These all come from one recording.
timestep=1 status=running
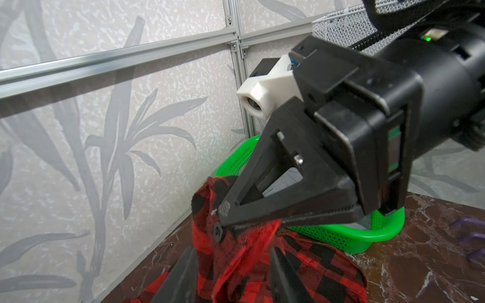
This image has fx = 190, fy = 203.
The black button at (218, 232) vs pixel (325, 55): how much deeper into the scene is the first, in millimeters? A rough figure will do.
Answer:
40 mm.
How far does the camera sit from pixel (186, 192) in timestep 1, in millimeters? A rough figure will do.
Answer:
542 mm.
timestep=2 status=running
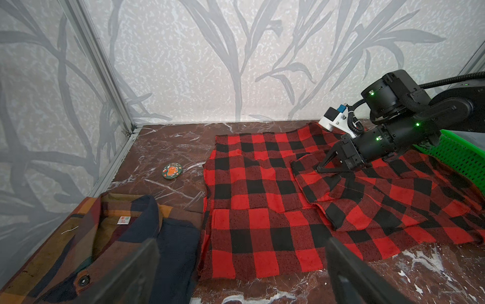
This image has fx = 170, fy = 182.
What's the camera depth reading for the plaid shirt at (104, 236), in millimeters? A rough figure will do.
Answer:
292 mm.
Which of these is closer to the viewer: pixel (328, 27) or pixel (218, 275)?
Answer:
Pixel (218, 275).
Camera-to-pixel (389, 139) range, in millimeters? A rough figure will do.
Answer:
322 mm.
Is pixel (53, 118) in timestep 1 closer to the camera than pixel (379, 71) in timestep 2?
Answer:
Yes.
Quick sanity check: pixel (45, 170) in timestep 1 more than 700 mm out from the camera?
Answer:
No.
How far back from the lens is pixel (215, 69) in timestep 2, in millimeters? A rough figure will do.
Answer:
539 mm.
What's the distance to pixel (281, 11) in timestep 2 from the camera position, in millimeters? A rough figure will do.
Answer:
462 mm.
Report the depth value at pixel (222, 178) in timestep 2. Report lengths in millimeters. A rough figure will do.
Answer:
418 mm.
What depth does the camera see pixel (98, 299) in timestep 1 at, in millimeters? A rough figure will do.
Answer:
379 mm.
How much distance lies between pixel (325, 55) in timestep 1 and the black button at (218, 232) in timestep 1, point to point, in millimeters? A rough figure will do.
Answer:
113 mm.
